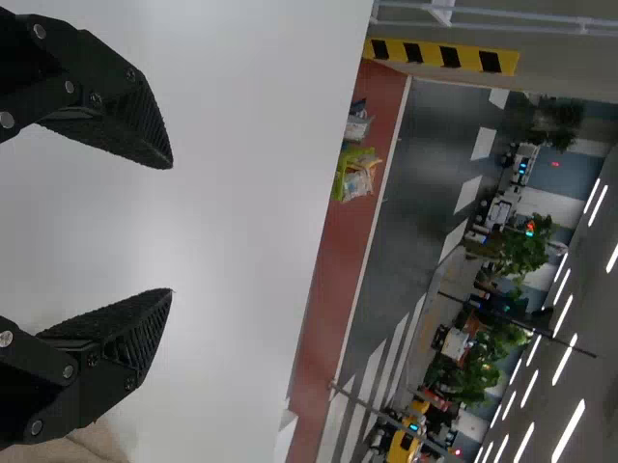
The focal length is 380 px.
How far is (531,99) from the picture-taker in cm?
1059.7

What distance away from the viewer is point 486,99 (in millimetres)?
5571

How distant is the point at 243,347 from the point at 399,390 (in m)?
7.623

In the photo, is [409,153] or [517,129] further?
[517,129]

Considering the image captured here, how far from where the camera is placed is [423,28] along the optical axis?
6.097 feet

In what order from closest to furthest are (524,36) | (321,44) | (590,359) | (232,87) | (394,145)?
(232,87), (321,44), (524,36), (394,145), (590,359)

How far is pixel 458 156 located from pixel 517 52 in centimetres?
368.3

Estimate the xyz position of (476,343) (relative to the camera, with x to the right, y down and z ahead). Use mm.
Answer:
(5062, 3503, 11351)

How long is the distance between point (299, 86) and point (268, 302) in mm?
280

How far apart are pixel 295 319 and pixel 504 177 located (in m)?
12.323

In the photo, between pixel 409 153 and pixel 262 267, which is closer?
pixel 262 267

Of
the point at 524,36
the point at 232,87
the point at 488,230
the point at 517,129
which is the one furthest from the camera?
the point at 517,129

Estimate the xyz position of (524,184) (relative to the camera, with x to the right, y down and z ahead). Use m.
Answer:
(7.464, -1.489, 12.987)

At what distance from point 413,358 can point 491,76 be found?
6.452 m

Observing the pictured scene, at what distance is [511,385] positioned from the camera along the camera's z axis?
10.436 metres

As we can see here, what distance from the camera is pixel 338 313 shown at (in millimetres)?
3194

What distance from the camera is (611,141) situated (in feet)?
37.786

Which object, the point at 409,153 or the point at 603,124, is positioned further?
the point at 603,124

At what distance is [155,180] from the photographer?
30.8 cm

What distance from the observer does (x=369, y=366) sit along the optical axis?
187.30 inches

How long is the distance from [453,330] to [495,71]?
8030 millimetres

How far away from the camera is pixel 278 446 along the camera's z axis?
93.57 inches

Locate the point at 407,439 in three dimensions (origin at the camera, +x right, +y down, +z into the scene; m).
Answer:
(1.737, 3.735, 6.625)
